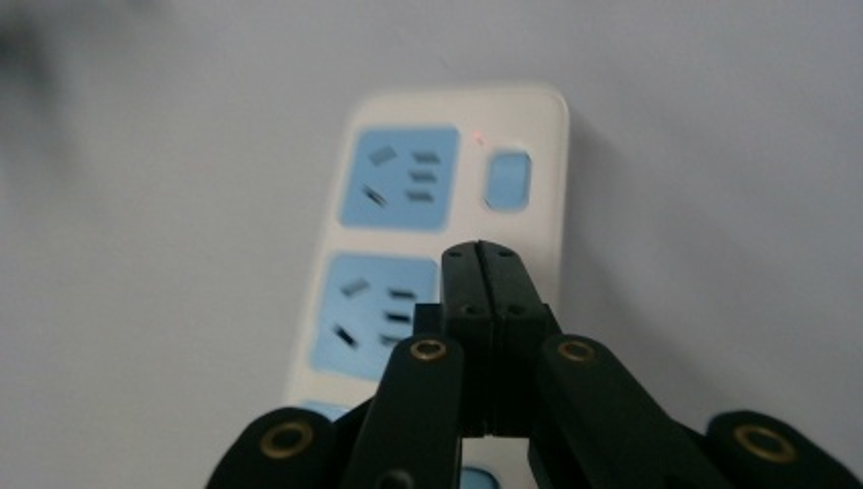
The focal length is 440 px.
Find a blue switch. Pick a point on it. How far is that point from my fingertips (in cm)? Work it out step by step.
Where the fingertips would meet: at (465, 270), depth ≈ 11.2 cm
Blue switch: at (509, 180), depth ≈ 12.4 cm
Forward = object depth − fingertip depth = 12.4 − 11.2 = 1.2 cm
Right of the fingertips ≈ 1.3 cm
Down from the fingertips ≈ -2.4 cm
Total distance = √(forward² + right² + down²) = √(1.2² + 1.3² + (-2.4)²) = 3.0 cm
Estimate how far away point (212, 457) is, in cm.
15.5
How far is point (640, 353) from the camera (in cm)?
12.7
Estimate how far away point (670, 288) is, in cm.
13.0
